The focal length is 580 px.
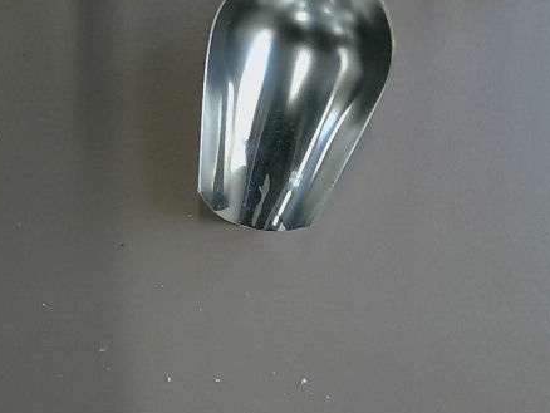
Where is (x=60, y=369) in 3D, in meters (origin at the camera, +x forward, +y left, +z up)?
(0.330, 0.125, -0.095)

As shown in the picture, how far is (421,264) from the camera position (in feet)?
1.16

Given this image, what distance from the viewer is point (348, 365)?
0.35 meters

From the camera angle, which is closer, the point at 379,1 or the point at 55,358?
the point at 379,1

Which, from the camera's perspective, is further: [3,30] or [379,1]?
[3,30]

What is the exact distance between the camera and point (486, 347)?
36.0 cm

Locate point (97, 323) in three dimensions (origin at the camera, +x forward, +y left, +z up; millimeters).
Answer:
(333, 104, -68)

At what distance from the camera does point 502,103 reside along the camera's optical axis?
0.36 meters

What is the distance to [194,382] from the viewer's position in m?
0.34

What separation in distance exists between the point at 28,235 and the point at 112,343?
7.9cm

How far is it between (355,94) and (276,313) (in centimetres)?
13.4

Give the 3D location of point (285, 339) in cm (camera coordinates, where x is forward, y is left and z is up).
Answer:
(34.6, -0.6, -8.0)

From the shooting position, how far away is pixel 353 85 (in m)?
0.32

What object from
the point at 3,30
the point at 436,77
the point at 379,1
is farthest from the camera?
the point at 436,77

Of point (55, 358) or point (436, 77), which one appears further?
point (436, 77)

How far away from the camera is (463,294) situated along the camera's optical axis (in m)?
0.36

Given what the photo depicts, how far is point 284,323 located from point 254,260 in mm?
42

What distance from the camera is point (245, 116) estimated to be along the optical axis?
318mm

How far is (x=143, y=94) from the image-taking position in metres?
0.34

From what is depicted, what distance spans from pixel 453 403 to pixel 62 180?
27.1 centimetres

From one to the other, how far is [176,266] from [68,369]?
0.09m

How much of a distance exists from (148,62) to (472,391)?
27.8 cm

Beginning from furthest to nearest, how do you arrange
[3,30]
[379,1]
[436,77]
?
[436,77] > [3,30] > [379,1]
